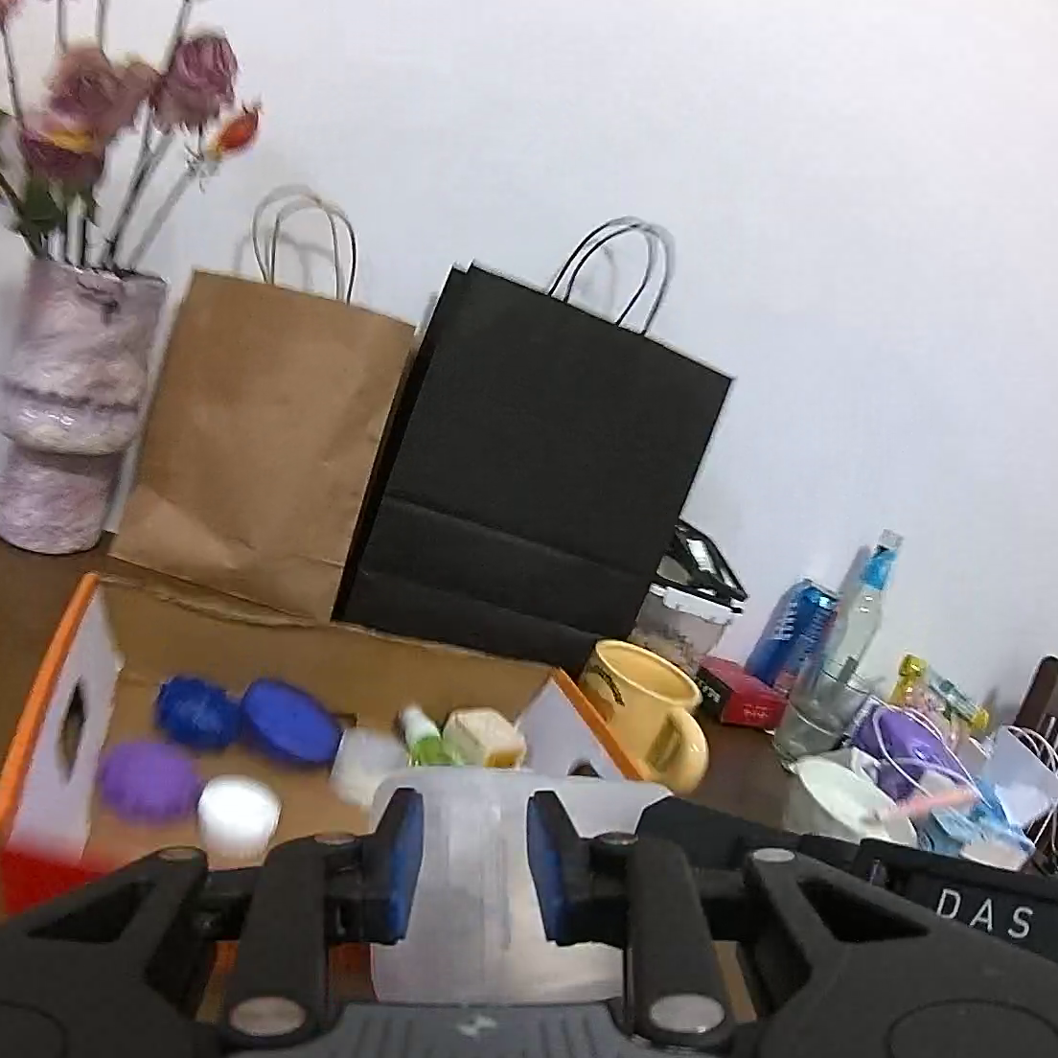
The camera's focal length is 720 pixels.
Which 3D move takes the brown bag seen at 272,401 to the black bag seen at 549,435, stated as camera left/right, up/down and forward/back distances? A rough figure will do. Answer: Right by 228 millimetres, down by 32 millimetres, forward by 10 millimetres.
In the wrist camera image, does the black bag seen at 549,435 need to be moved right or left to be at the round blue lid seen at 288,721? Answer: Left.
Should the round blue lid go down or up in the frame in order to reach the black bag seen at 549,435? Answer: Up.
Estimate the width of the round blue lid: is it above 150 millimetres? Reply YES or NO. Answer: NO.
